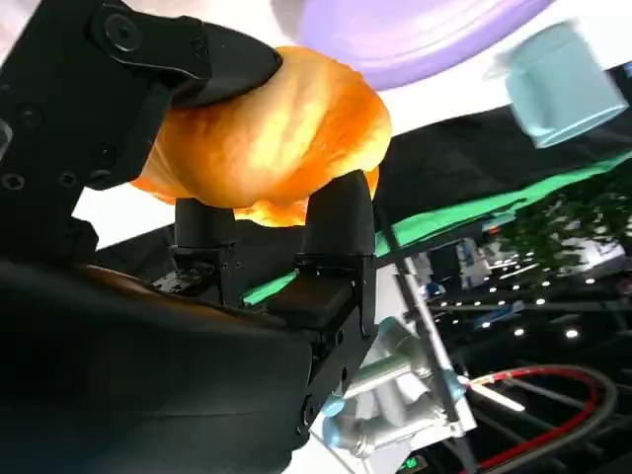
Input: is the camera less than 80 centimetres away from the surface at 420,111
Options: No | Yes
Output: Yes
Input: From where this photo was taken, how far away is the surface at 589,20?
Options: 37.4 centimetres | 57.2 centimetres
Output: 37.4 centimetres
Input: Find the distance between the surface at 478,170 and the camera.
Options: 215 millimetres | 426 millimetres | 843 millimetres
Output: 843 millimetres
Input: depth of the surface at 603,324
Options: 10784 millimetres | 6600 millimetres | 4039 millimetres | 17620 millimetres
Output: 4039 millimetres
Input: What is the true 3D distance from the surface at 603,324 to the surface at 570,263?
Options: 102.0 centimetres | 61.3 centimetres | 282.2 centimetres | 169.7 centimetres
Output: 102.0 centimetres
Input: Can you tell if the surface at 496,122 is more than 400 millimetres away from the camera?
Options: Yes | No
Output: Yes
